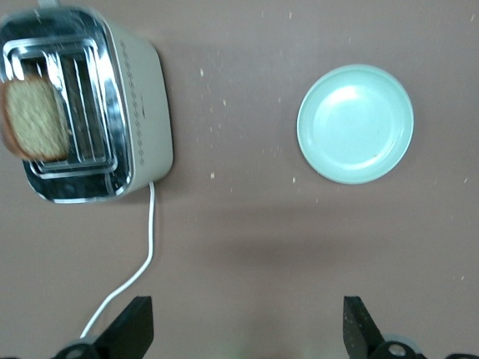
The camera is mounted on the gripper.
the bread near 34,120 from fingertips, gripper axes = left: 11.1 inches, up: 4.6 inches, forward: 9.6 inches
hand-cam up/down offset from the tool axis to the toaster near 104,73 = up: 6.9 inches
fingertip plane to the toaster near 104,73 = 10.0 inches
